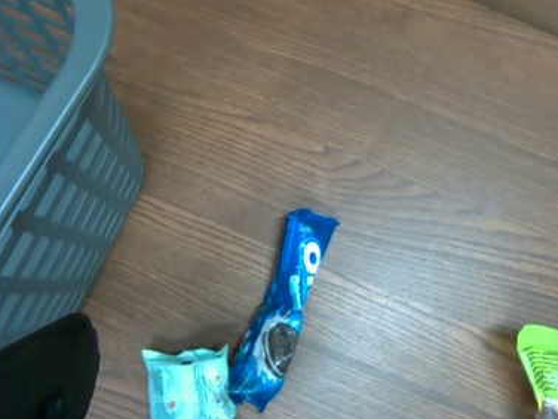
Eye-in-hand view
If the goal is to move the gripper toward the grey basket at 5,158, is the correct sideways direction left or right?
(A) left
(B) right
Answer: A
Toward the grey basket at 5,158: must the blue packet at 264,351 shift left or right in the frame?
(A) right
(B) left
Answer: B
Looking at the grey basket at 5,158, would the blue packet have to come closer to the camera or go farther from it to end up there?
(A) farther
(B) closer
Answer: B
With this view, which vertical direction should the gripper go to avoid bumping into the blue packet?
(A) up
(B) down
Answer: A
